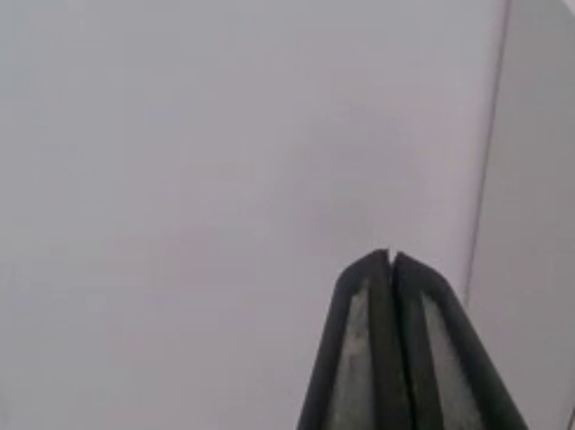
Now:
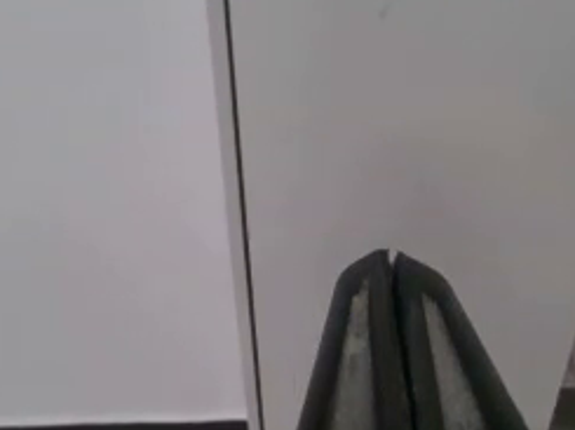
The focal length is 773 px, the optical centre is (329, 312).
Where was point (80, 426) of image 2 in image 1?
out of view
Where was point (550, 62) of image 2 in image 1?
out of view
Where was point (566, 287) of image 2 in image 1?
out of view
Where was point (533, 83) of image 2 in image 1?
out of view
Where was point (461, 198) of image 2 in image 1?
out of view
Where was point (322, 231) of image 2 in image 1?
out of view
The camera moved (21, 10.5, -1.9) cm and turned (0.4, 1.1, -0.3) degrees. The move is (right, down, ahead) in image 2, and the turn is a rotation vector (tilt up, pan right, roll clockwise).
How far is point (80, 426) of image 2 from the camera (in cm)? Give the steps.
Same point in image 1: out of view, so can't triangulate
Depth by eye ≈ 106.7 cm
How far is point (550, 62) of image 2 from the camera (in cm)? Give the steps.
Same point in image 1: out of view, so can't triangulate
Depth by eye ≈ 45.0 cm
